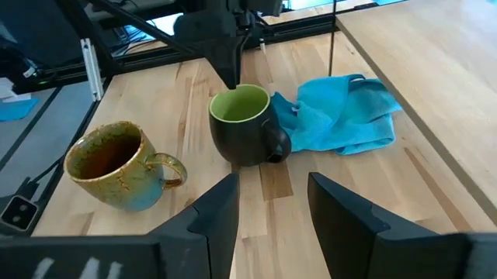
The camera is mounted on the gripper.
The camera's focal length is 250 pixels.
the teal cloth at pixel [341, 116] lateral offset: right 13.5 centimetres
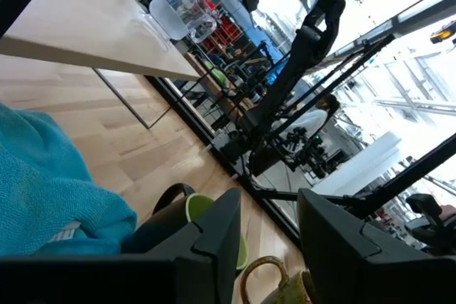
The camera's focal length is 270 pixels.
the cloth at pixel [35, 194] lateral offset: left 18.1 centimetres
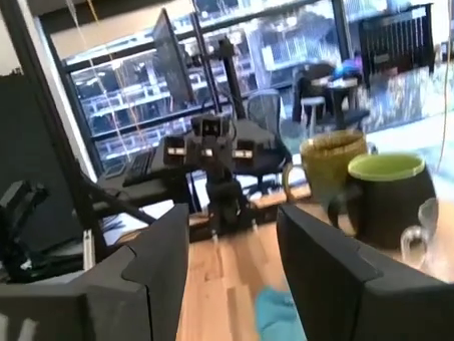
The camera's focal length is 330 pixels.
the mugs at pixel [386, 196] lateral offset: right 19.1 centimetres
